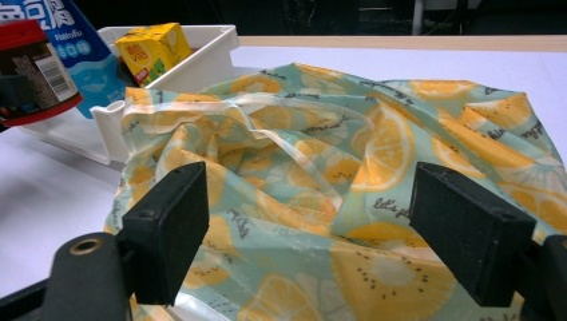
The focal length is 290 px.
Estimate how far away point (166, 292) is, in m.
0.07
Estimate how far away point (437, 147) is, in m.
0.13
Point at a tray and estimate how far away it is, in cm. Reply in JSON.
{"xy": [201, 54], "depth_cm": 32.2}
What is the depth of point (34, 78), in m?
0.25
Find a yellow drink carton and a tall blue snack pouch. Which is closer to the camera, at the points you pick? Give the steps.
Yellow drink carton: pixel (150, 46), depth ~ 30.1 cm
Tall blue snack pouch: pixel (66, 40), depth ~ 34.6 cm
Comparison: 30.1 < 34.6
Answer: yellow drink carton
